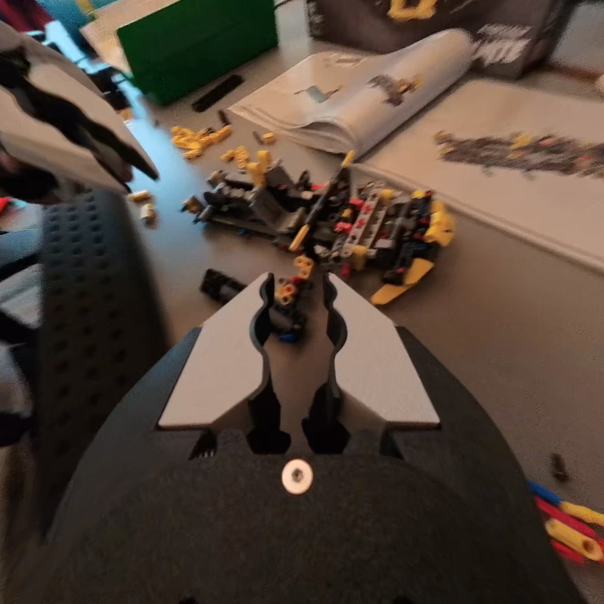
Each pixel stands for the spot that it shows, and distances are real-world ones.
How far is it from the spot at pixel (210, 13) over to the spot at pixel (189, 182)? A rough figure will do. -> Around 31 centimetres.
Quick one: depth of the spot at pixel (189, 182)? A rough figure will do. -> The depth is 33 centimetres.
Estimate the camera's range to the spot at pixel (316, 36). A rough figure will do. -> 46 centimetres.
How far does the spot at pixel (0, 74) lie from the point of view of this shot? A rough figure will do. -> 17 centimetres from the camera.
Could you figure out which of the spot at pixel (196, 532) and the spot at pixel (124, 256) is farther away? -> Probably the spot at pixel (124, 256).
